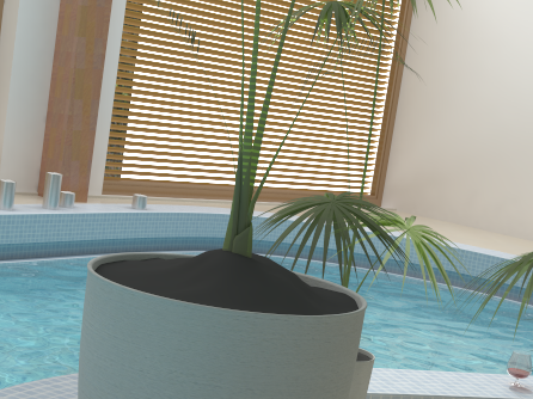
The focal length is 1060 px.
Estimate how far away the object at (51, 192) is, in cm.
753.2
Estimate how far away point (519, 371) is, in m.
4.258
